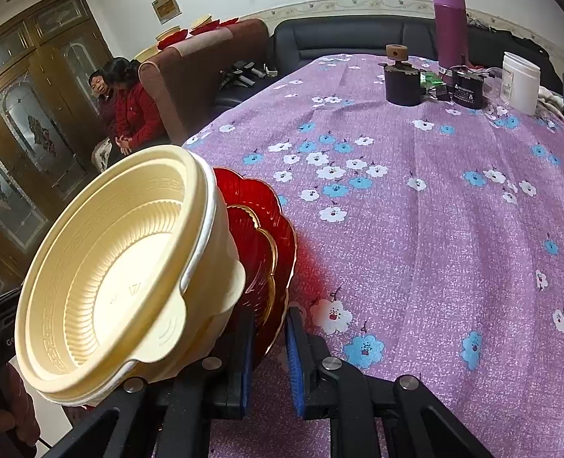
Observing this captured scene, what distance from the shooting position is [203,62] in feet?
3.70

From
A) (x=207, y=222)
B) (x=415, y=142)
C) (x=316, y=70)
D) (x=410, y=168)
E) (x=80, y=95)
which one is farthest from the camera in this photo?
(x=80, y=95)

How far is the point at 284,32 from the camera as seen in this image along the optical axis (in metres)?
1.25

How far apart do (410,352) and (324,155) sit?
0.21 m

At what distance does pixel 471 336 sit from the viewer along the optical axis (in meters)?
0.11

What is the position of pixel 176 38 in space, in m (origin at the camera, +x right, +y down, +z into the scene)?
(-0.532, -1.036, 0.985)

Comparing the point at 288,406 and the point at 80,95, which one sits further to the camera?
the point at 80,95

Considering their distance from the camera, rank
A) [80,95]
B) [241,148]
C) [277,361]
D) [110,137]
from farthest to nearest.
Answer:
[80,95], [110,137], [241,148], [277,361]

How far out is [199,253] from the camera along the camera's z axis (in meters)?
0.08

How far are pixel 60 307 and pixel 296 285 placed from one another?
169 millimetres

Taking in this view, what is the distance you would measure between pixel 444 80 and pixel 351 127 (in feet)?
0.78

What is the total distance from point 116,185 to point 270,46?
1711 mm

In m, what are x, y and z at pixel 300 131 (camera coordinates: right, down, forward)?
(0.024, -0.122, 0.303)

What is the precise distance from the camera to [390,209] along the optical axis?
0.20 meters

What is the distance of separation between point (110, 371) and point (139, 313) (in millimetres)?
23

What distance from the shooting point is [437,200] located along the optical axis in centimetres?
19.1

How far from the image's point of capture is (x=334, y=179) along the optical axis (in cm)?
23.3

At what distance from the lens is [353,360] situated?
0.13m

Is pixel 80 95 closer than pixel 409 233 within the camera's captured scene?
No

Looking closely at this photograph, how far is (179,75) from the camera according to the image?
1047 mm

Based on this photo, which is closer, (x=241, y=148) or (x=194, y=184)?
(x=194, y=184)

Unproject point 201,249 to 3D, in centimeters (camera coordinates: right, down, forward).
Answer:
(-2.6, 0.6, 7.9)

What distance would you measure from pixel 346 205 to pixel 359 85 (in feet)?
1.04
